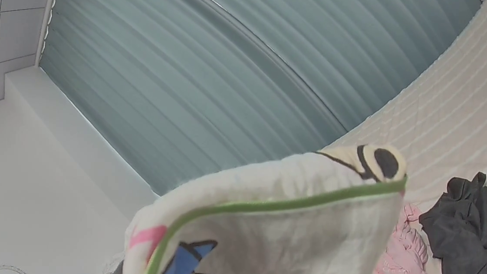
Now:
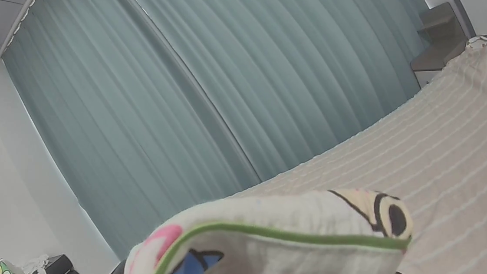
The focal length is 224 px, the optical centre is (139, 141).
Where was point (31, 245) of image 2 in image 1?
[112, 241]
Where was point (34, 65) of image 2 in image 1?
[74, 63]
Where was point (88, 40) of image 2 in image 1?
[123, 22]
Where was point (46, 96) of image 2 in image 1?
[95, 90]
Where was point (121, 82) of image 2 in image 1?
[170, 55]
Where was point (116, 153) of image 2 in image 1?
[182, 131]
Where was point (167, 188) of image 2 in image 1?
[244, 157]
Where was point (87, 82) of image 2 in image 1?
[134, 66]
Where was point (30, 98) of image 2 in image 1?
[79, 97]
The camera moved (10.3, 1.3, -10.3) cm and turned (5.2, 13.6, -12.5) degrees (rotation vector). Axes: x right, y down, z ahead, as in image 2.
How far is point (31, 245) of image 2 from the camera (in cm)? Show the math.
Same point in image 1: (112, 241)
Lens distortion: too large to triangulate
Estimated depth: about 203.3 cm
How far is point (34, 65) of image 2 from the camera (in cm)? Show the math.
Same point in image 1: (74, 63)
Lens distortion: too large to triangulate
Estimated depth: about 220.3 cm
